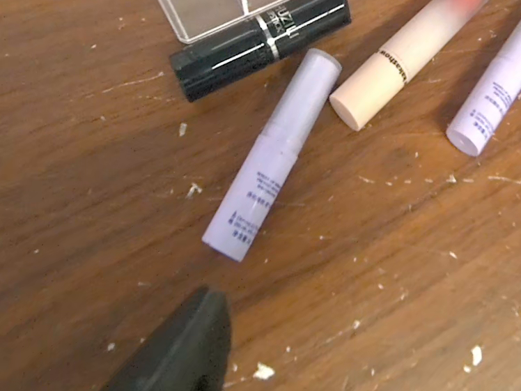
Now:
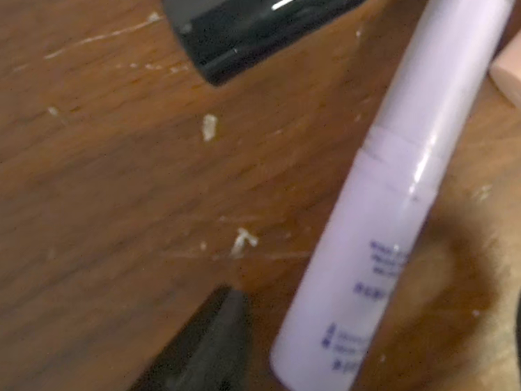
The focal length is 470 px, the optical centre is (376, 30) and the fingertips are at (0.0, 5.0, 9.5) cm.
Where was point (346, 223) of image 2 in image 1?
[248, 167]
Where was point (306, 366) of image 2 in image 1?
[219, 233]
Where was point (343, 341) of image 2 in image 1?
[239, 221]
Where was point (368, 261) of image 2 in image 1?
[255, 181]
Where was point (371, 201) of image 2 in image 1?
[261, 154]
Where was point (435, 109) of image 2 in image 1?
[298, 114]
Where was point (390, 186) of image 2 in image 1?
[271, 147]
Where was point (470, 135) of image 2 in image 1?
[321, 136]
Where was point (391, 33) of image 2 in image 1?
[281, 84]
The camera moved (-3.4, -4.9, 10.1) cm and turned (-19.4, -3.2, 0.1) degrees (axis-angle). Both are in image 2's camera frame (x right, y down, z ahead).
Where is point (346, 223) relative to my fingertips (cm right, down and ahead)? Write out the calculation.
In image 1: (248, 167)
Lens distortion: small
Corrected for the turn = (248, 167) rotated by (19.4, 3.2, -0.1) degrees = (280, 4)
Parallax in y = 4 − 223 = -219 px
Pixels from centre = 4 − 30 = -26 px
Depth = (focal length × move down − pixels from centre × move ahead) ÷ parallax = (470 × (-4.9) − (-26) × 10.1) ÷ (-219) = (-2303 − (-262.6)) ÷ (-219) = -2040.4 ÷ (-219) = 9.3 cm
Right of the camera ≈ -0.6 cm
Down from the camera ≈ 3.6 cm
From the fingertips = (right, down, depth) − fingertips = (-0.6, 3.6, 9.3) − (0.0, 5.0, 9.5) = (-0.6, -1.4, -0.2) cm
Between the fingers? maybe
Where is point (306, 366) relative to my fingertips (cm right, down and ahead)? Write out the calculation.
In image 1: (219, 233)
Lens distortion: small
Corrected for the turn = (219, 233) rotated by (19.4, 3.2, -0.1) degrees = (259, 61)
Parallax in y = 61 − 366 = -305 px
Pixels from centre = 61 − 30 = 31 px
Depth = (focal length × move down − pixels from centre × move ahead) ÷ parallax = (470 × (-4.9) − 31 × 10.1) ÷ (-305) = (-2303 − 313.1) ÷ (-305) = -2616.1 ÷ (-305) = 8.6 cm
Right of the camera ≈ -1.3 cm
Down from the camera ≈ 5.7 cm
From the fingertips = (right, down, depth) − fingertips = (-1.3, 5.7, 8.6) − (0.0, 5.0, 9.5) = (-1.3, 0.7, -0.9) cm
Between the fingers? yes
